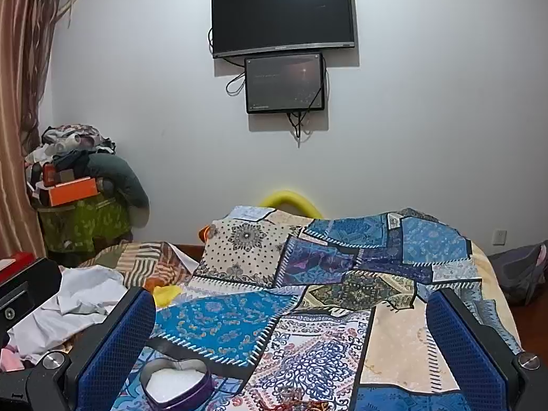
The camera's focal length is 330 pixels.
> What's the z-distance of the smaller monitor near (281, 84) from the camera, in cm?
About 154 cm
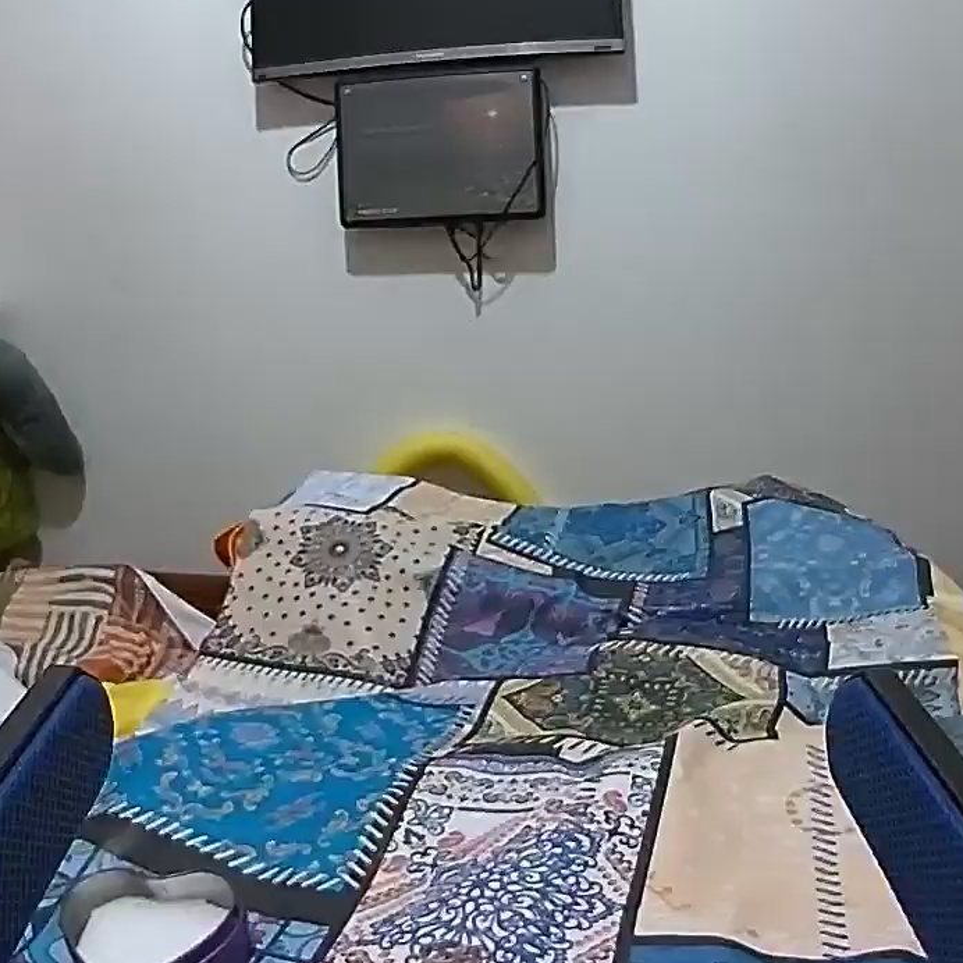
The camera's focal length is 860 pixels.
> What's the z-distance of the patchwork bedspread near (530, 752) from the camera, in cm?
About 56 cm
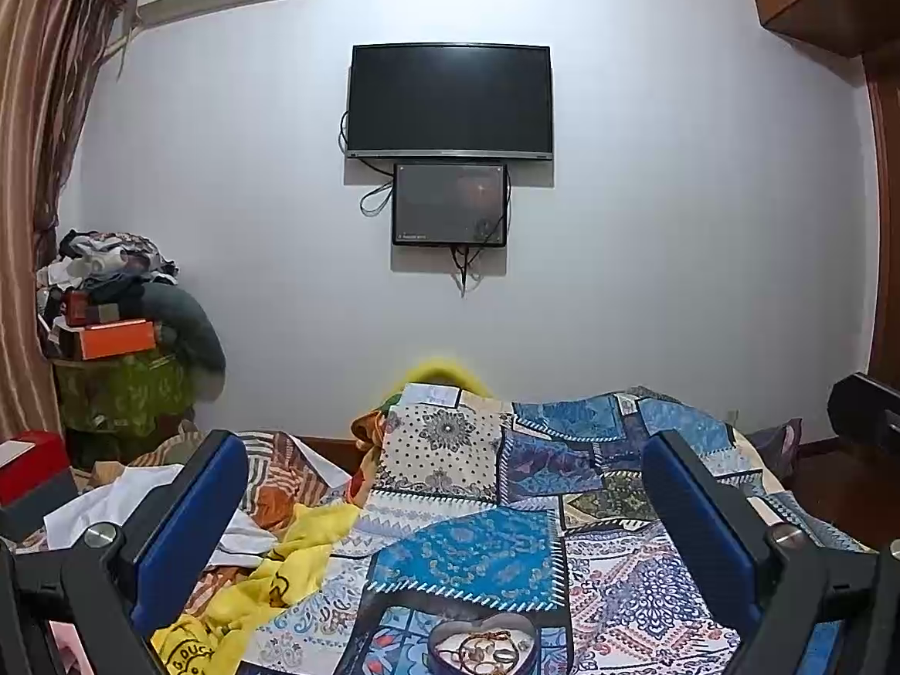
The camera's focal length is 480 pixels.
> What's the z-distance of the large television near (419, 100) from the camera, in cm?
About 159 cm
